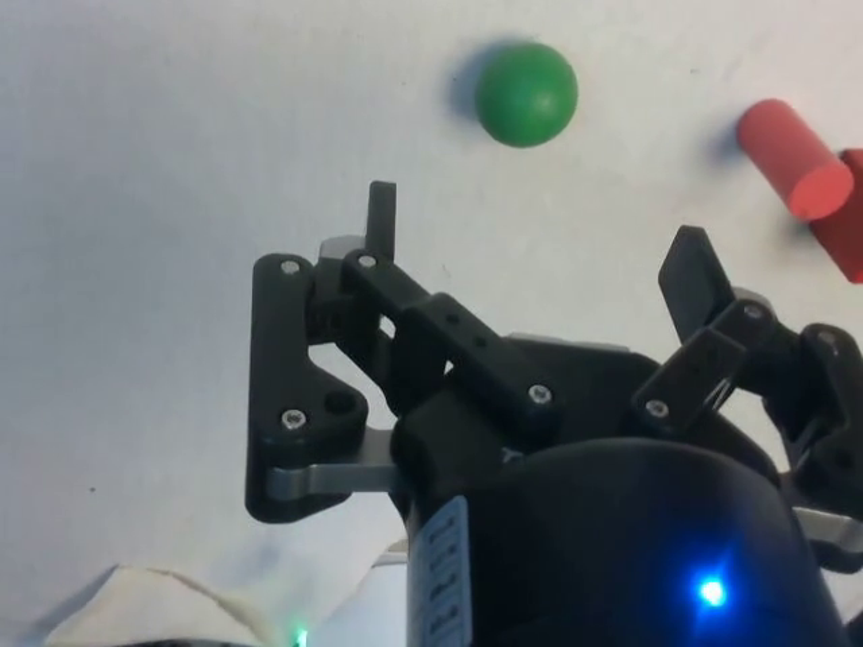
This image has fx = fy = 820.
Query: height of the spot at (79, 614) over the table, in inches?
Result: It's 0.6 inches up.
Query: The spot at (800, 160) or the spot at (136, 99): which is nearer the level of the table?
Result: The spot at (136, 99) is lower.
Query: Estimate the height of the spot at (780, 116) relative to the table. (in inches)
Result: Its height is 0.6 inches.
